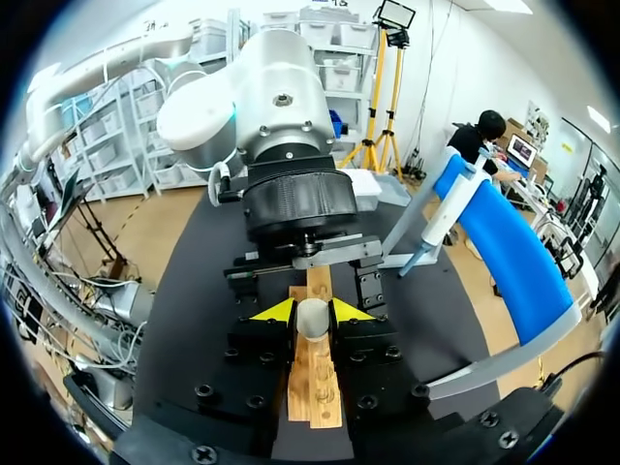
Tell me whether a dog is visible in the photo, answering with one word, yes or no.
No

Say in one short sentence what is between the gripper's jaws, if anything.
A small, whitish, round-topped object is between the gripper's yellow-tipped jaws.

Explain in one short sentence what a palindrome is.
A palindrome is a word or phrase that reads the same forwards and backwards.

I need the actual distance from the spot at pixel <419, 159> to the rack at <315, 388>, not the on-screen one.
280.1 cm

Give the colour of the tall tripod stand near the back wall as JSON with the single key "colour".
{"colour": "yellow"}

